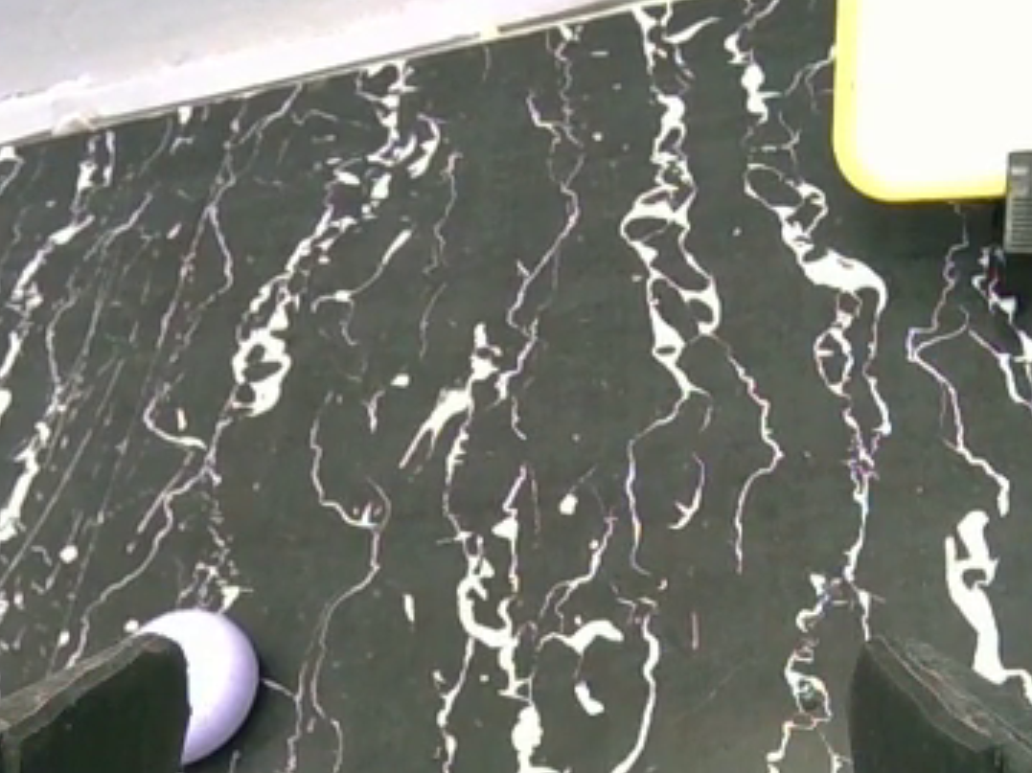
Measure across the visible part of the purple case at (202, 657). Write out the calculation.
Actual size ≈ 4.4 cm
Edges: (187, 610), (229, 741)
Apparent size = √((229 - 187)² + (741 - 610)²) = 138 px
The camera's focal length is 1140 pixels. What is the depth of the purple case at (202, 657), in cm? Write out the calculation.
Distance from the camera = focal length · actual size / apparent size = 1140 · 4.4 / 138 = 36.3 cm
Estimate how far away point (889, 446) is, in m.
0.339
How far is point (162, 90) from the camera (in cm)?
56.1
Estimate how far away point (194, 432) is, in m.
0.424
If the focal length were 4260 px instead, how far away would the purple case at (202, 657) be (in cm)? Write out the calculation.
Distance from the camera = focal length · actual size / apparent size = 4260 · 4.4 / 138 = 135.8 cm
